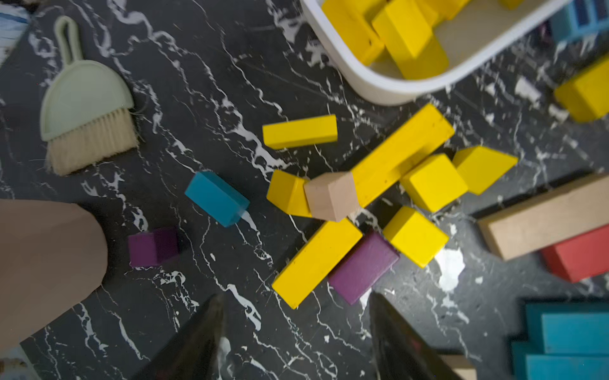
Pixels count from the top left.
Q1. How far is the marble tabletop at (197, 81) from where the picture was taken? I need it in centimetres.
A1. 21.8 centimetres

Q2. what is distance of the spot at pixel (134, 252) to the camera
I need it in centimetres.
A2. 20.3 centimetres

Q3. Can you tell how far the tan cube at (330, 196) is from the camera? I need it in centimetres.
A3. 15.7 centimetres

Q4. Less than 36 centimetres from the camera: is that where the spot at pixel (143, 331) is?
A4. yes

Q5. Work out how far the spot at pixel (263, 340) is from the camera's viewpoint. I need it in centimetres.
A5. 21.4 centimetres

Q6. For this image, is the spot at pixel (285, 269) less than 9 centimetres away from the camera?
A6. no

